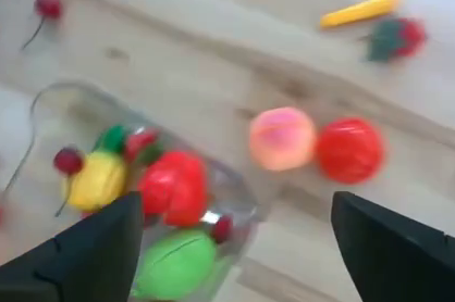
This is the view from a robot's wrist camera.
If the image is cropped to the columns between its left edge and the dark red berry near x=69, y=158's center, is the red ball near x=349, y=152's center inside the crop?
no
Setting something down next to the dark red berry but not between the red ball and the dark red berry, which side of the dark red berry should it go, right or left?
left
